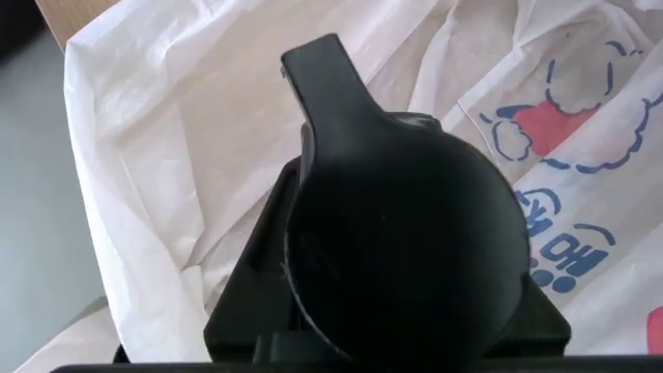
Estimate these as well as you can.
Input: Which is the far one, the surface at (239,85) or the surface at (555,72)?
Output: The surface at (555,72).
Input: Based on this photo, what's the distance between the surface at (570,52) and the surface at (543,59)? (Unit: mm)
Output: ~16 millimeters.
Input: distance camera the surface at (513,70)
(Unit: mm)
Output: ~211 millimeters.
